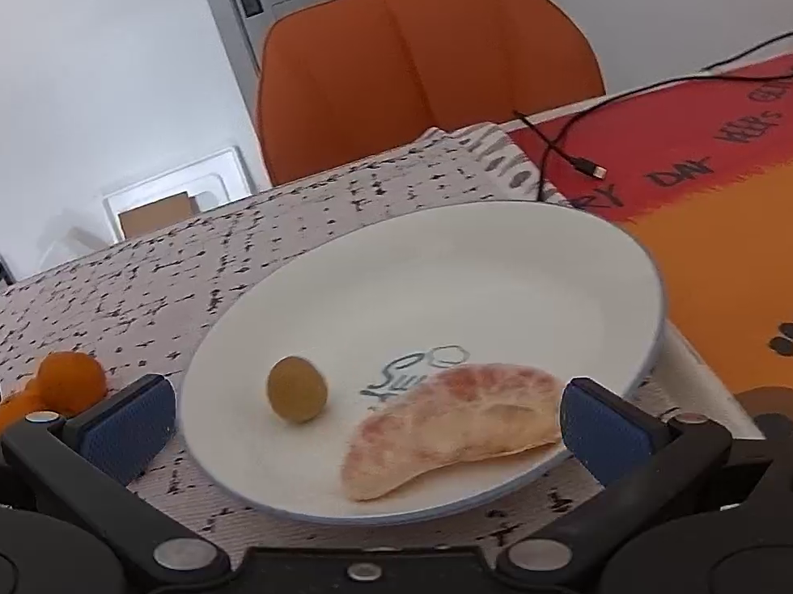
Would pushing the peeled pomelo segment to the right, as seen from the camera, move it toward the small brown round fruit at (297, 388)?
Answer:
no
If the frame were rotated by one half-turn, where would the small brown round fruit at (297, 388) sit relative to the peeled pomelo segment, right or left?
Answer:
right
